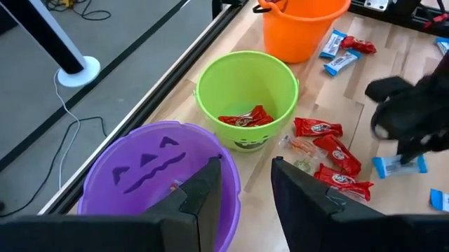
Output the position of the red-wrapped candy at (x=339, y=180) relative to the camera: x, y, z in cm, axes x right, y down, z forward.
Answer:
17.9, 8.4, 35.9
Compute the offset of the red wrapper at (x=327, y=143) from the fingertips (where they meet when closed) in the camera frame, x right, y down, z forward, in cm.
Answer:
16.6, 0.7, 28.3
